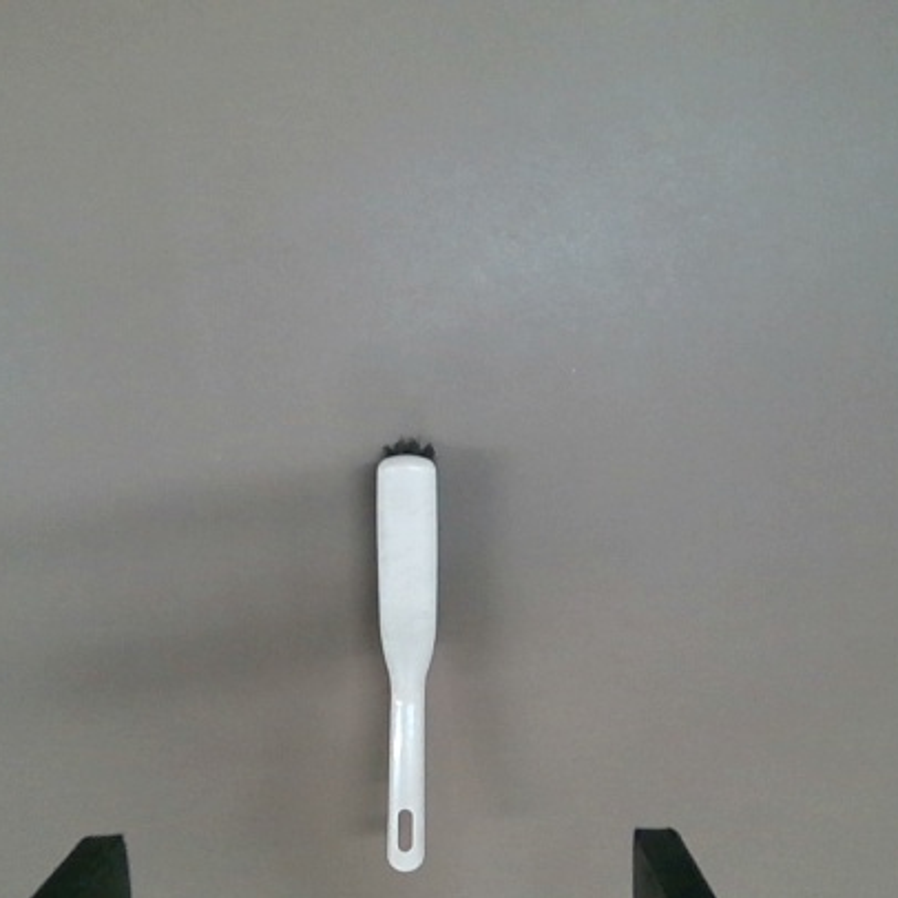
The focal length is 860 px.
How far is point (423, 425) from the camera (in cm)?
58.9
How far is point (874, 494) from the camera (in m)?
0.60
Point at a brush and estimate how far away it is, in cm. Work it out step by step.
Pixel: (408, 585)
Endpoints: (408, 454), (408, 872)
Size in the image = 872 - 454 = 418 px
Real size ~ 27.7 cm
Distance = focal length * real size / size in the image = 860 * 27.7 / 418 = 57.0 cm
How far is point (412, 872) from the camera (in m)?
0.67
